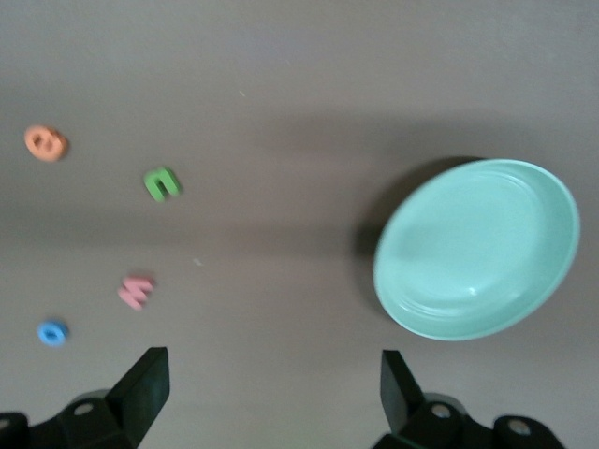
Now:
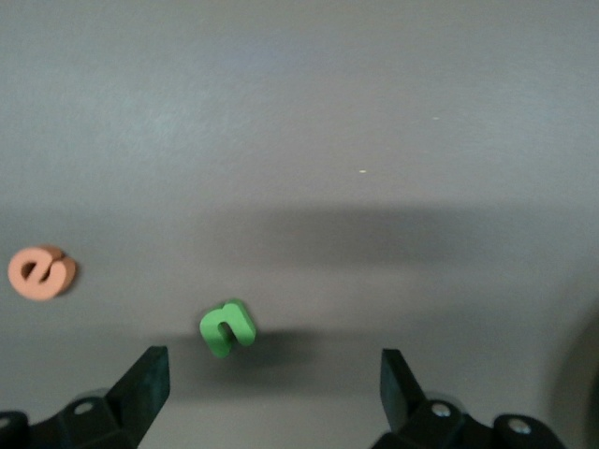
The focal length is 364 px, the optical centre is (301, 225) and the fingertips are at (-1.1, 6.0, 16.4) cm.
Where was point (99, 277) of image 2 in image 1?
[81, 149]
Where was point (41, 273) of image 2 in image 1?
[46, 144]
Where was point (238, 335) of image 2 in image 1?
[168, 188]
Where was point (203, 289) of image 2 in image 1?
[146, 160]
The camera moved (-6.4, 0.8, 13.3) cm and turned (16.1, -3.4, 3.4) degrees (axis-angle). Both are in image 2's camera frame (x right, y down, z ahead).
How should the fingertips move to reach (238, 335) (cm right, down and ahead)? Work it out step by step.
Match in image 1: (168, 188)
Lens distortion: small
Without the rotation = (168, 188) rotated by (-16.1, 3.4, -3.4) degrees = (192, 298)
Parallax in x = 192 − 238 = -46 px
Pixels from centre = 192 − 301 = -109 px
Depth = (focal length × move right − pixels from centre × move ahead) ÷ parallax = (364 × (-6.4) − (-109) × 13.3) ÷ (-46) = (-2329.6 − (-1449.7)) ÷ (-46) = -879.9 ÷ (-46) = 19.1 cm
Right of the camera = (x − centre x) × depth ÷ focal length = (238 − 301) × 19.1 ÷ 364 = -3.3 cm
Down from the camera = (y − centre y) × depth ÷ focal length = (335 − 225) × 19.1 ÷ 364 = 5.8 cm
From the fingertips = (right, down, depth) − fingertips = (-3.3, 5.8, 19.1) − (-1.1, 6.0, 16.4) = (-2.2, -0.2, 2.7) cm
Is that point where the fingertips would close? no
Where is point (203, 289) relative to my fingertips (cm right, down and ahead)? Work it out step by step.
Match in image 1: (146, 160)
Lens distortion: small
Without the rotation = (146, 160) rotated by (-16.1, 3.4, -3.4) degrees = (171, 272)
Parallax in x = 171 − 203 = -32 px
Pixels from centre = 171 − 301 = -130 px
Depth = (focal length × move right − pixels from centre × move ahead) ÷ parallax = (364 × (-6.4) − (-130) × 13.3) ÷ (-32) = (-2329.6 − (-1729)) ÷ (-32) = -600.6 ÷ (-32) = 18.8 cm
Right of the camera = (x − centre x) × depth ÷ focal length = (203 − 301) × 18.8 ÷ 364 = -5.1 cm
Down from the camera = (y − centre y) × depth ÷ focal length = (289 − 225) × 18.8 ÷ 364 = 3.3 cm
From the fingertips = (right, down, depth) − fingertips = (-5.1, 3.3, 18.8) − (-1.1, 6.0, 16.4) = (-4.0, -2.7, 2.4) cm
Is that point where the fingertips would close? no
